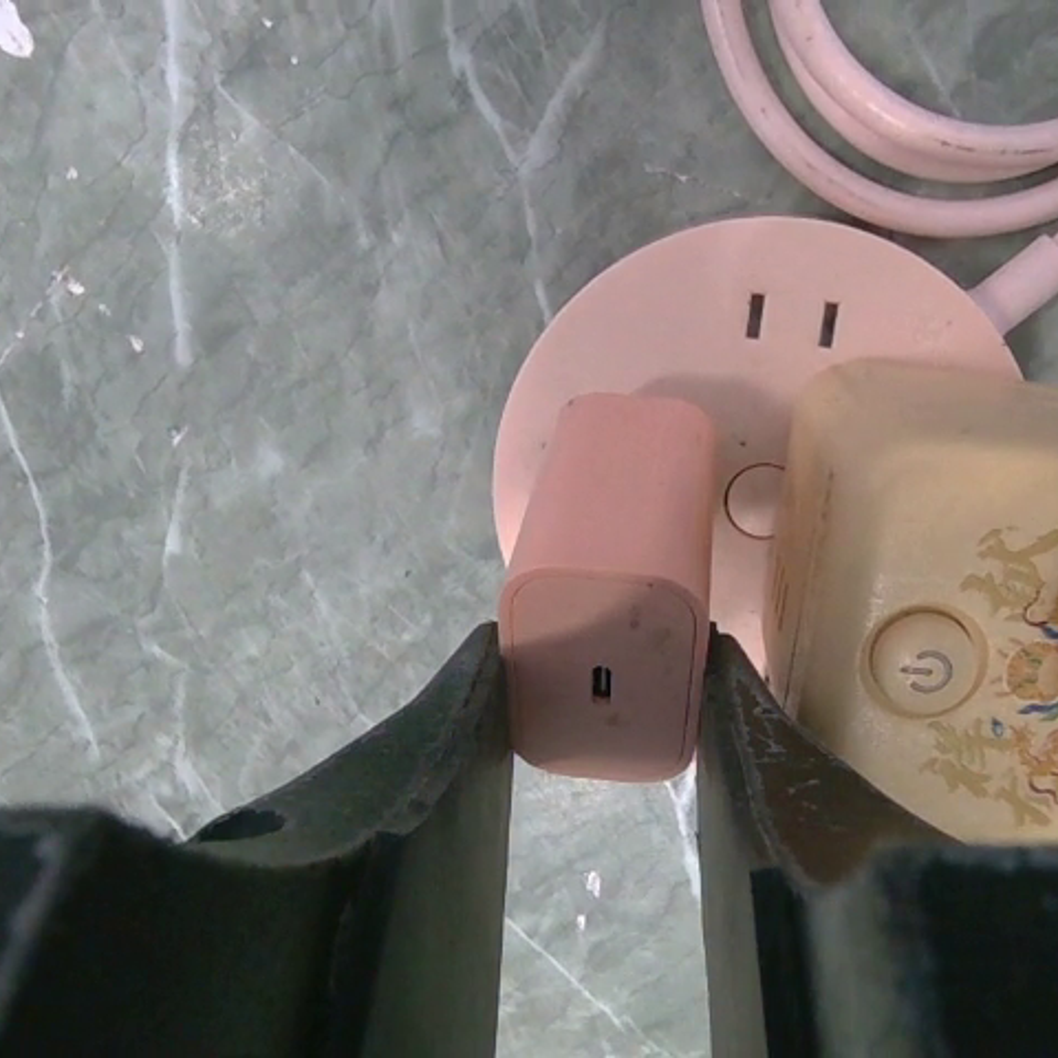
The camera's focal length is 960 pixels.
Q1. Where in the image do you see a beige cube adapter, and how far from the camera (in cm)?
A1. x=1048, y=620, 11 centimetres

